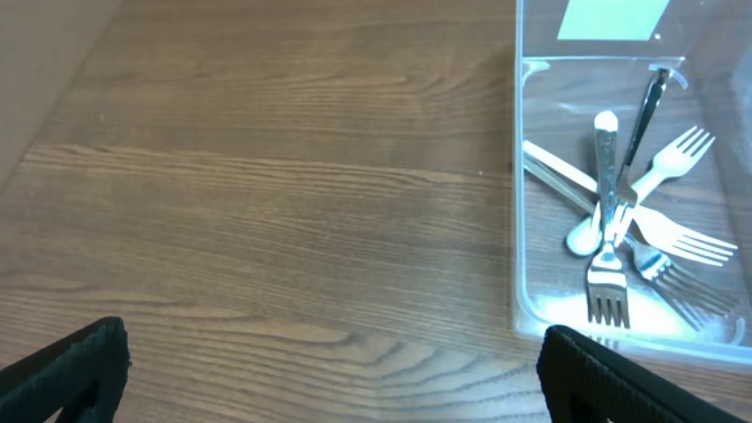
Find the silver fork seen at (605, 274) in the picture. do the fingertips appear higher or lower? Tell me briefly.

The fingertips are lower in the picture.

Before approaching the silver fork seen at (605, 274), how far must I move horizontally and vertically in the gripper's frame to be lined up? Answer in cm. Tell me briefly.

You'd move 21.3 cm to the right and 13.4 cm down.

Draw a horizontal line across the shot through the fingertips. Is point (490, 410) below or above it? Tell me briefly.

Point (490, 410) appears below the fingertips in the shot.

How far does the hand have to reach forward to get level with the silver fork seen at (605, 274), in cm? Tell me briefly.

Roughly 19.8 cm ahead of the tips.

